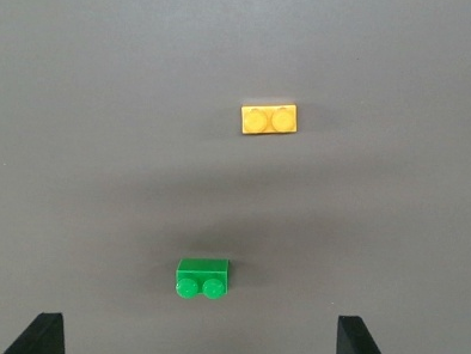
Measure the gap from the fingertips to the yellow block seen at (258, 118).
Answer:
Around 0.376 metres
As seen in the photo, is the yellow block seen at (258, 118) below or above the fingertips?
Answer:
Above
